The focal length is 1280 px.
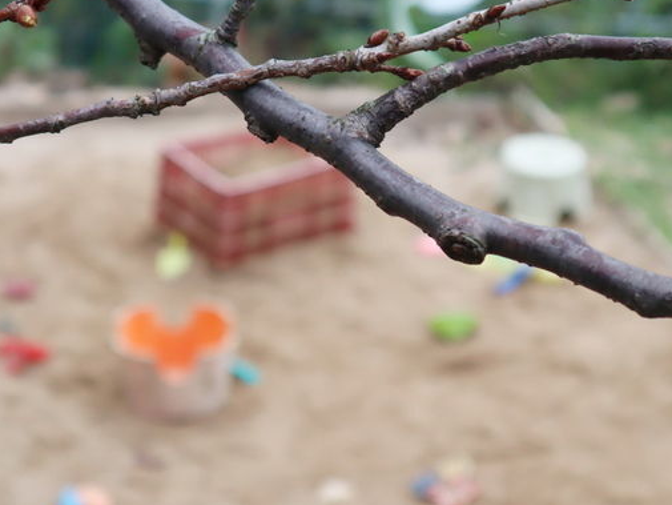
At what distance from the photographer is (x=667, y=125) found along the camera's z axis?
7232 mm

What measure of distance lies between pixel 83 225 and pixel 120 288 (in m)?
0.54

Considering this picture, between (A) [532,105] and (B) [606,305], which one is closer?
(B) [606,305]

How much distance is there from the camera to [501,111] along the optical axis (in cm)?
731

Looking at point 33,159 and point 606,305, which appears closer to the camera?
point 606,305

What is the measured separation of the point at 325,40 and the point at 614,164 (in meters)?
2.07

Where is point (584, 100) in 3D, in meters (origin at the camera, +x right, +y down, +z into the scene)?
(1.45, -0.89, 7.59)

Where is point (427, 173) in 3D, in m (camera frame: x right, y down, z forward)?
(0.46, -0.39, 6.45)

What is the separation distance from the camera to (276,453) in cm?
434

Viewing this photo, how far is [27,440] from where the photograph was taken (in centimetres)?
426

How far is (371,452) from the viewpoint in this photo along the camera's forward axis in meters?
4.36

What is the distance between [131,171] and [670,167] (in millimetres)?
2737

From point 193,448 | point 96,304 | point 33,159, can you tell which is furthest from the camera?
point 33,159

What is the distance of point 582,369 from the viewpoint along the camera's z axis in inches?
188

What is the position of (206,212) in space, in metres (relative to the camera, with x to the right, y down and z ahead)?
(-0.55, -0.17, 5.42)

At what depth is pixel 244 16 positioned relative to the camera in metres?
1.18

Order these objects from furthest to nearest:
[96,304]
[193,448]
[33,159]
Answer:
1. [33,159]
2. [96,304]
3. [193,448]

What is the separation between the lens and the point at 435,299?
5.28 m

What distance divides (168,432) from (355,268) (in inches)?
55.2

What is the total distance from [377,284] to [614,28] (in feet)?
10.1

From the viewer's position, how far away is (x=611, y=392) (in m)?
4.66

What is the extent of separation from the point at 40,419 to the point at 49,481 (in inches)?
14.2

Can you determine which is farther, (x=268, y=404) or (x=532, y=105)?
(x=532, y=105)
